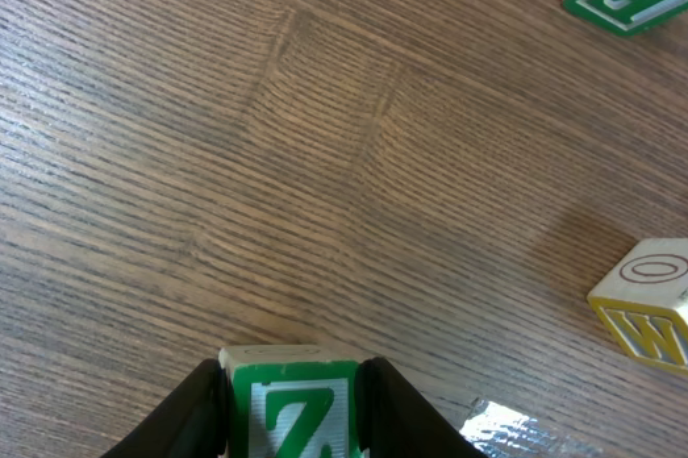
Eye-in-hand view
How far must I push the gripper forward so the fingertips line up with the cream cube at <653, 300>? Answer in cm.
3.1 cm
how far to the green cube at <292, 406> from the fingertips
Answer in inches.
0.4 in
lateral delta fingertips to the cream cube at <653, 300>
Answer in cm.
10.4 cm right
